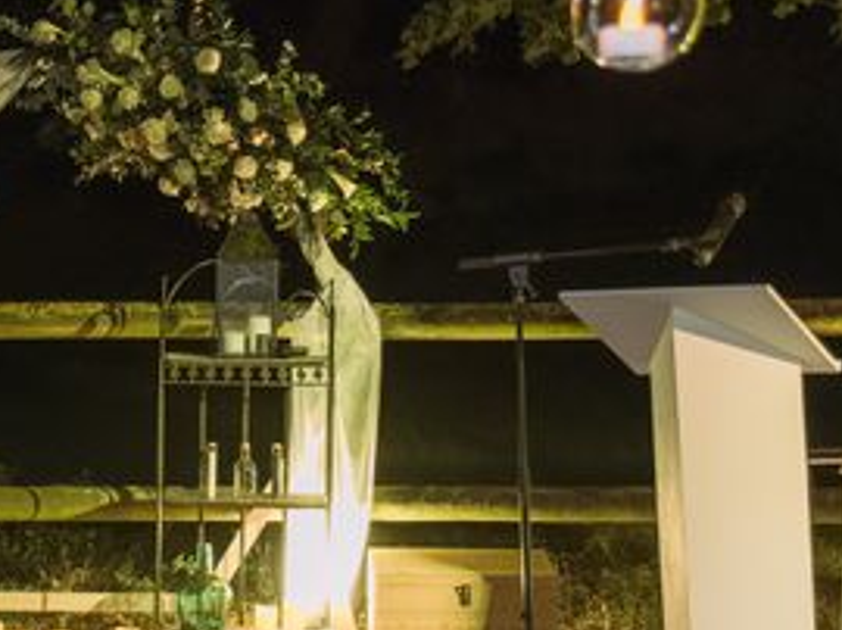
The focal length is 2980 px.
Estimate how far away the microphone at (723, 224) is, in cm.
593.2
